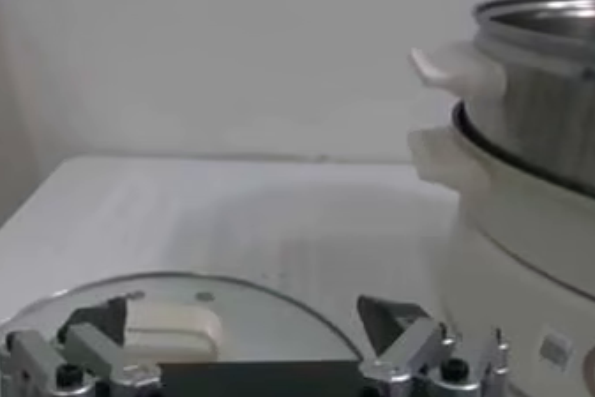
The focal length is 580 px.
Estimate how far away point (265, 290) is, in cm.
45.4
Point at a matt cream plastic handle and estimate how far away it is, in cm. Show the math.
Location: (452, 69)
Edges: (418, 74), (502, 68)
Size in the image = √((502 - 418)² + (74 - 68)²) = 84 px
True size ≈ 4.5 cm
Distance = focal length × true size / size in the image = 580 × 4.5 / 84 = 31.1 cm
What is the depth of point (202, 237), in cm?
55.5
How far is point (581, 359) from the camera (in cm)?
30.3
